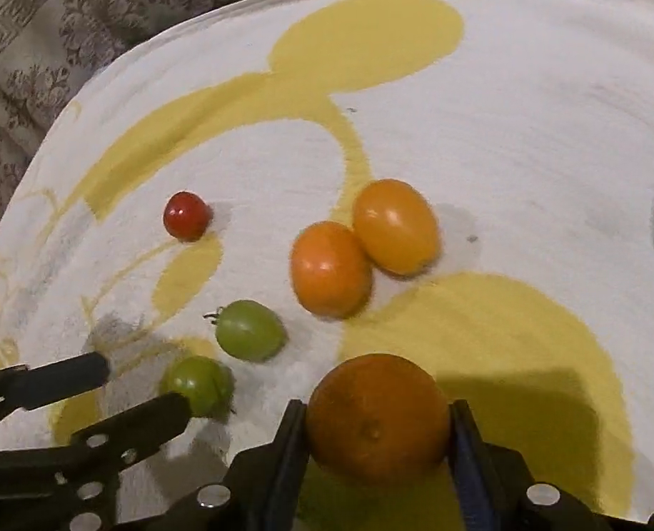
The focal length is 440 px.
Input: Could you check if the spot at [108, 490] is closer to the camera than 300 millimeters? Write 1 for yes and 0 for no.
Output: 1
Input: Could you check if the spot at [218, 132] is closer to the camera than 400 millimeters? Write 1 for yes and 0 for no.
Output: 1
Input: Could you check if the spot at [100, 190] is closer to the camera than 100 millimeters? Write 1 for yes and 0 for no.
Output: 0
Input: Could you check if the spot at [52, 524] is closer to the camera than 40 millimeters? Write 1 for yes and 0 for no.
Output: 0
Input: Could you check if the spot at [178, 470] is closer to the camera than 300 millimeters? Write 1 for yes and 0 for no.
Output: 1
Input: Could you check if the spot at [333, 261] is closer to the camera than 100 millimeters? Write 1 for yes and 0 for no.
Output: 0
